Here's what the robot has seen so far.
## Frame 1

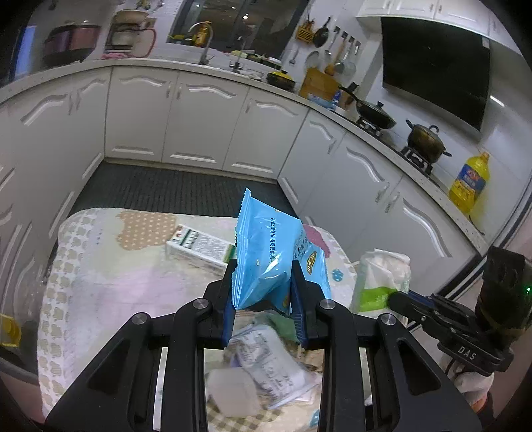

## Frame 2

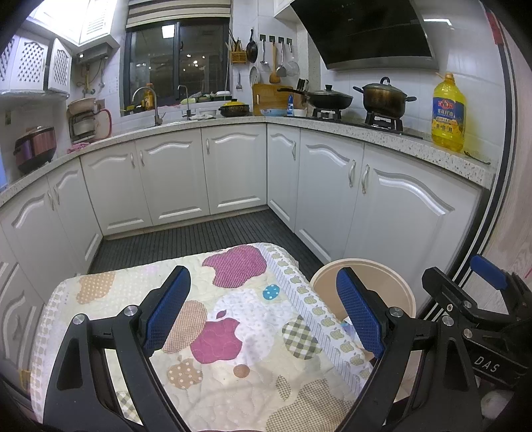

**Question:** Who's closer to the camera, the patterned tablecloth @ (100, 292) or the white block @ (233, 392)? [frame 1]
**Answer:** The white block

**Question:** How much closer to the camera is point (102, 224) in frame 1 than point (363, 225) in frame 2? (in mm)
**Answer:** 444 mm

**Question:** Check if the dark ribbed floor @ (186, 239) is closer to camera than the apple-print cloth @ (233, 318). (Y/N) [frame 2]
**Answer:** N

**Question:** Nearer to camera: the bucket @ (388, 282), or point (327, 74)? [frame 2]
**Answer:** The bucket @ (388, 282)

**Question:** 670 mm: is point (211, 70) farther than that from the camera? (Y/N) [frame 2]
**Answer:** Y

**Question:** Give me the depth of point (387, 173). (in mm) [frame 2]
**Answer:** Approximately 568 mm

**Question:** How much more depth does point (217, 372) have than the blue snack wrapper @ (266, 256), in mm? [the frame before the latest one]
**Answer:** Approximately 55 mm

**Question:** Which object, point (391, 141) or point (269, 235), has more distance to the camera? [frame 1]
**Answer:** Point (391, 141)

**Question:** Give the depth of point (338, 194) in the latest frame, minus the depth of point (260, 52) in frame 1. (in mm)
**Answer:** -616 mm

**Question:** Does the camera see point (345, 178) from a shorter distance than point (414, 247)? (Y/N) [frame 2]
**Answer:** N

